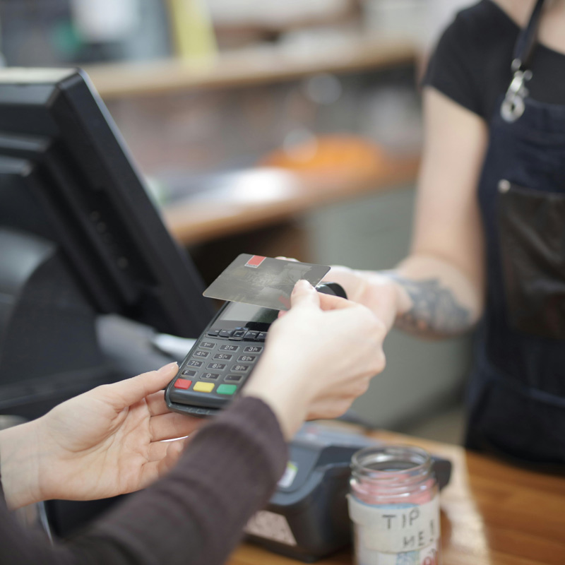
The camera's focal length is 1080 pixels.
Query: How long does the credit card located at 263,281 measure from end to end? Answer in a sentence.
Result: At its longest, the credit card located at 263,281 measures roughly 3.8 inches.
